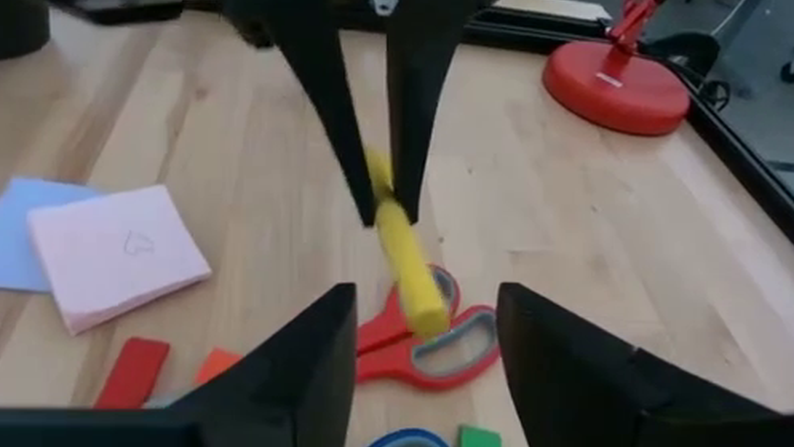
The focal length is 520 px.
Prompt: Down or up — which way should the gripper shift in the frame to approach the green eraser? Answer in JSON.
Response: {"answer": "down"}

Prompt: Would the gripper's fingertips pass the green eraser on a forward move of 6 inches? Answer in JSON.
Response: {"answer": true}

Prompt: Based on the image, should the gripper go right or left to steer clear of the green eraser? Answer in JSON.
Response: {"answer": "left"}

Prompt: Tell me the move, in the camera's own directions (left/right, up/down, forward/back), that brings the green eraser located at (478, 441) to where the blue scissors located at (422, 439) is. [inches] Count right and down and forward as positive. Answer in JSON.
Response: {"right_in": -1.1, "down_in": -0.2, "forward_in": -0.4}

